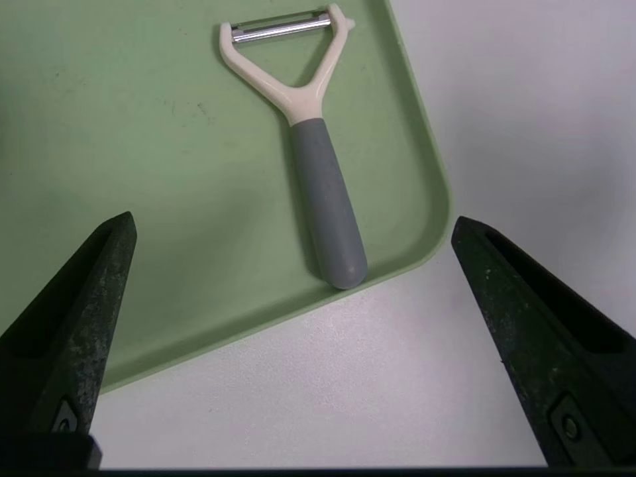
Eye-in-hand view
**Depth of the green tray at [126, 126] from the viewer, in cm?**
21.1 cm

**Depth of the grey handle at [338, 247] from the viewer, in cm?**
20.9 cm

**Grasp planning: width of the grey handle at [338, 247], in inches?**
0.9 in

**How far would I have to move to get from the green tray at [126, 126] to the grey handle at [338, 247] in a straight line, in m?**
0.120 m

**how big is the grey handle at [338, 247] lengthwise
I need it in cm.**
8.5 cm

